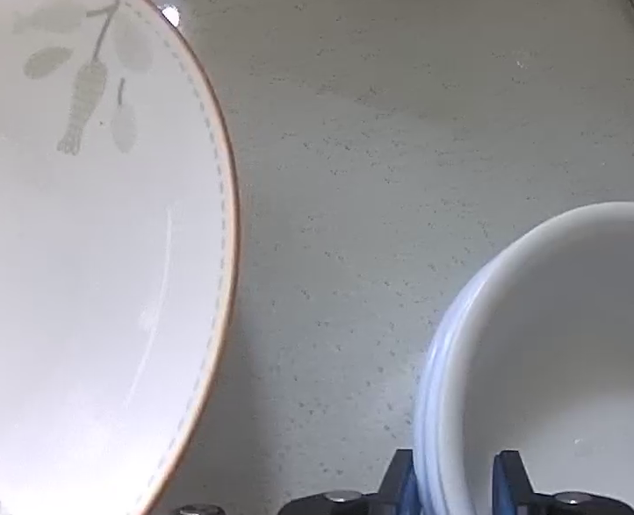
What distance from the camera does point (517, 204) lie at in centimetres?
22.6

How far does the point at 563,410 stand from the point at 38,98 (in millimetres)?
180

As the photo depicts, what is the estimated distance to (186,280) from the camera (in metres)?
0.152

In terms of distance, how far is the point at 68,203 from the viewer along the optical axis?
0.583 feet

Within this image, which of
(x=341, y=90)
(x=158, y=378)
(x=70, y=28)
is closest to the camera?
(x=158, y=378)

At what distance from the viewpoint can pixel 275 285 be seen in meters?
0.201

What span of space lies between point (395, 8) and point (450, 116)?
0.175 feet

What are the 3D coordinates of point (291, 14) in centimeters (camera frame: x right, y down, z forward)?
(-1.3, -9.2, 24.0)

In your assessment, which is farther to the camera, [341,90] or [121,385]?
[341,90]

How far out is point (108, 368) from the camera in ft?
0.540

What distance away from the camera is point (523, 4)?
264mm

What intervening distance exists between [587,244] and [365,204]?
0.081 metres

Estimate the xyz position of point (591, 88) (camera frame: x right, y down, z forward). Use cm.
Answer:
(11.1, -7.3, 25.3)

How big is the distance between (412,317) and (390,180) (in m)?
0.048

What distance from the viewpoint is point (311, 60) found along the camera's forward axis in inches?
9.20

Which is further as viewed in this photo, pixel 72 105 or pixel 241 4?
pixel 241 4

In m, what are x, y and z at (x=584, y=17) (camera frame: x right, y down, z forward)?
(0.116, -0.112, 0.269)

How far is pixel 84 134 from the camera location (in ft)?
0.578

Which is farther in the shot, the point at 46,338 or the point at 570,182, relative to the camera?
the point at 570,182

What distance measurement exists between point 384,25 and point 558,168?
0.286 ft

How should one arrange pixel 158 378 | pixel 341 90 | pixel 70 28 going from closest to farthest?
pixel 158 378, pixel 70 28, pixel 341 90

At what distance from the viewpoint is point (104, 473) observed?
14.6cm

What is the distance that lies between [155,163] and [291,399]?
7.7 cm
